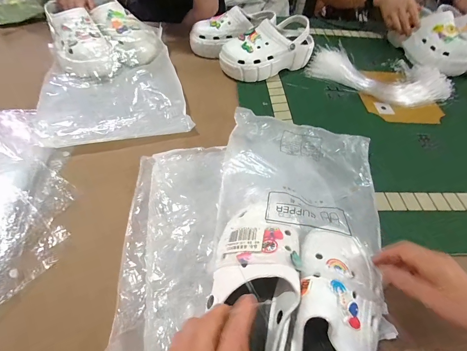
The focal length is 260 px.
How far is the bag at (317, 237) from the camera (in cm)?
41.9
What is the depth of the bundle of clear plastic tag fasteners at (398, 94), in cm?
70.8
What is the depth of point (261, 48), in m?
0.629
